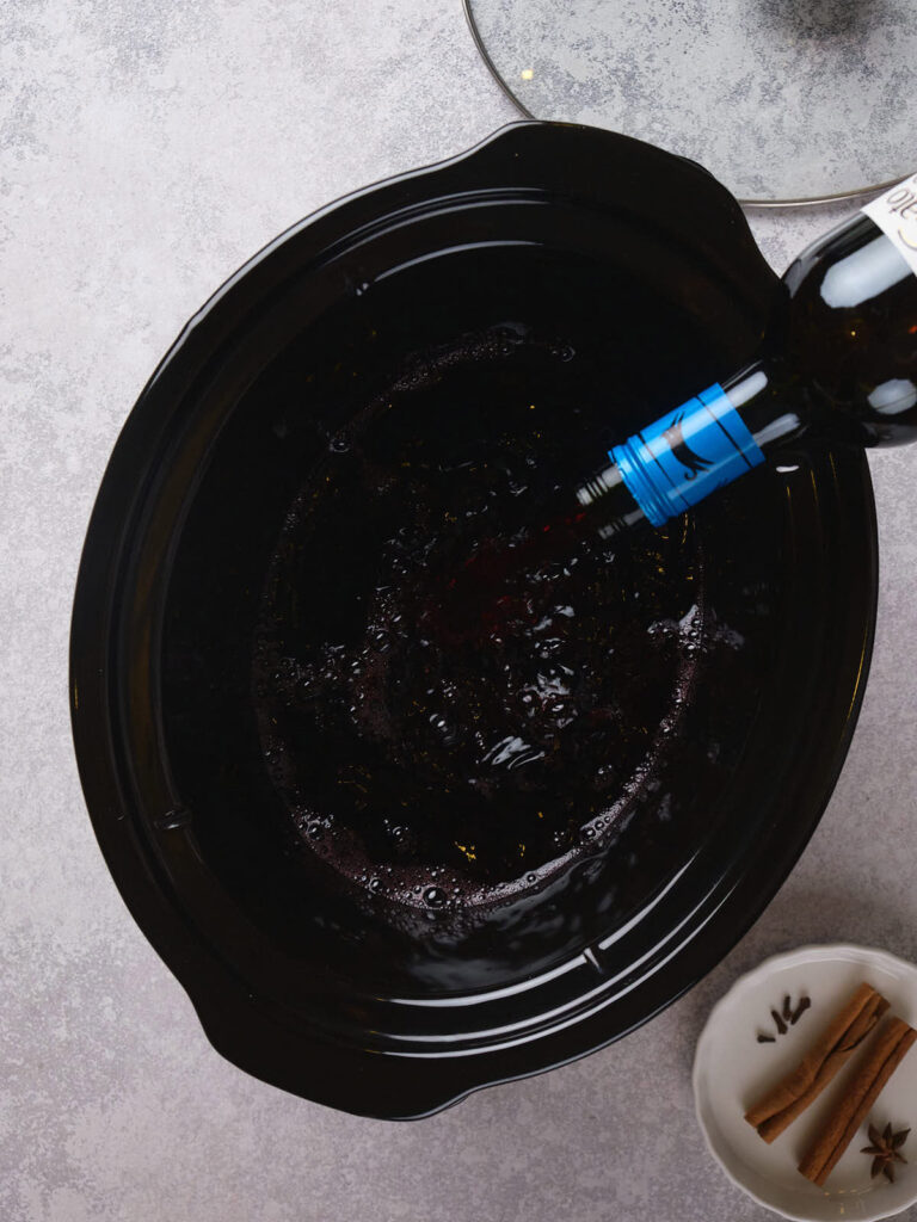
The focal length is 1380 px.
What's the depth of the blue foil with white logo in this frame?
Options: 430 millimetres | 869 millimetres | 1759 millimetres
430 millimetres
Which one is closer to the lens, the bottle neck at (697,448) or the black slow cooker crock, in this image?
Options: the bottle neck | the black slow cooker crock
the bottle neck
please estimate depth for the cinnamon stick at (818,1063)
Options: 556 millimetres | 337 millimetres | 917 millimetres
556 millimetres
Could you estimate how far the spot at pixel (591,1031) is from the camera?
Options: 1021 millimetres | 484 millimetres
484 millimetres
